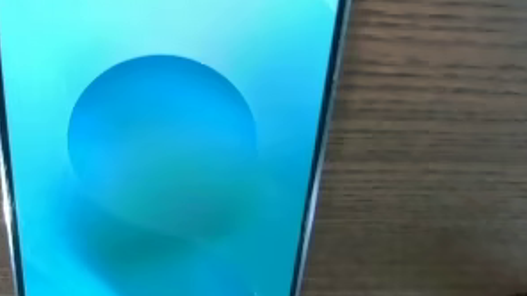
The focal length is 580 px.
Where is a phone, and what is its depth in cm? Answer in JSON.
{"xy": [168, 16], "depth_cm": 11.3}
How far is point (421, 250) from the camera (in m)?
0.15
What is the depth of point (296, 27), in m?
0.11
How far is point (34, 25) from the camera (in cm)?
11.2
